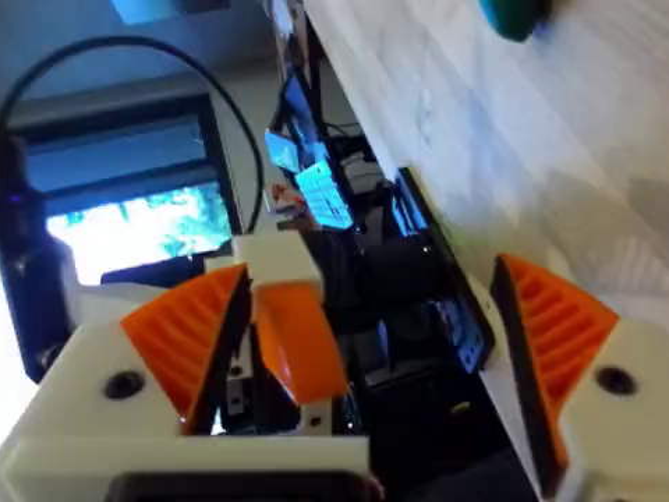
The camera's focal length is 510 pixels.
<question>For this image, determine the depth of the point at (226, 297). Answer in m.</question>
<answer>0.154 m</answer>
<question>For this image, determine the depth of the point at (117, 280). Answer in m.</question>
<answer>0.357 m</answer>
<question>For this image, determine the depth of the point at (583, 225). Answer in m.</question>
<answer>0.253 m</answer>
